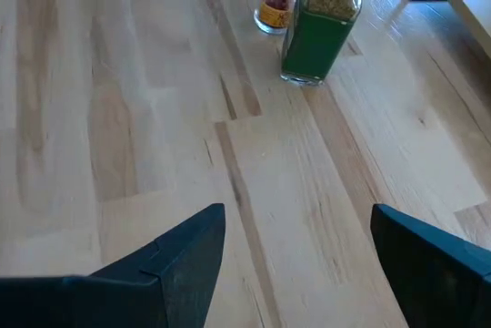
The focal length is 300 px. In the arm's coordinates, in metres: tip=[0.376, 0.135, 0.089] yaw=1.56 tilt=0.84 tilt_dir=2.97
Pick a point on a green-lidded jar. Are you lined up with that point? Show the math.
Green-lidded jar: at (324, 17)
Where the gripper would land if lowered straight down: (260, 261)
Offset right in the picture ~ 0.034 m
Offset up in the picture ~ 0.165 m
Picture right, in the arm's axes = (cos(yaw), sin(yaw)) = (cos(1.56), sin(1.56)) = (0.011, 1.000)
Picture up, in the arm's axes = (-sin(yaw), cos(yaw)) = (-1.000, 0.011)
Move = offset right * picture right + offset up * picture up = 0.034 * (0.011, 1.000) + 0.165 * (-1.000, 0.011) = (-0.165, 0.036) m
Target = tip + move = (0.376, 0.135) + (-0.165, 0.036) = (0.211, 0.171) m
Length of the move = sqrt((-0.165)**2 + 0.036**2) = 0.169 m
Lined up (within 0.02 m)? 0.169 >= 0.02, so no
